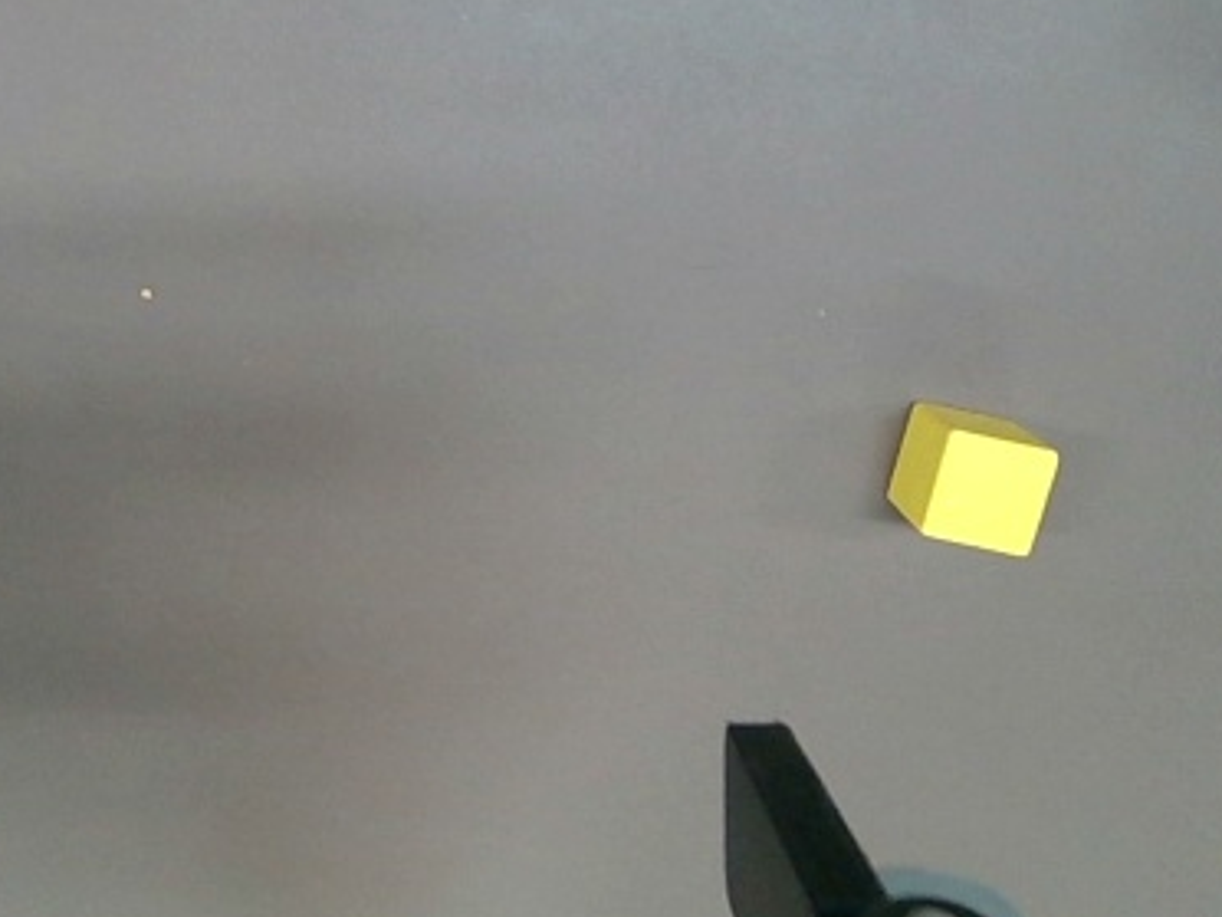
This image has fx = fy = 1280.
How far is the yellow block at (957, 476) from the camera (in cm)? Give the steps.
Physical span ≈ 6.7 cm
Edges: (894, 458), (1048, 502)
Apparent span = sqrt((1048 - 894)^2 + (502 - 458)^2) = 160 px
Depth = focal length * physical span / apparent span = 1280 * 6.7 / 160 = 53.6 cm
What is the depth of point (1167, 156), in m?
0.565
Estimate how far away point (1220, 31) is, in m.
0.554
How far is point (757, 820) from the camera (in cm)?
13.9
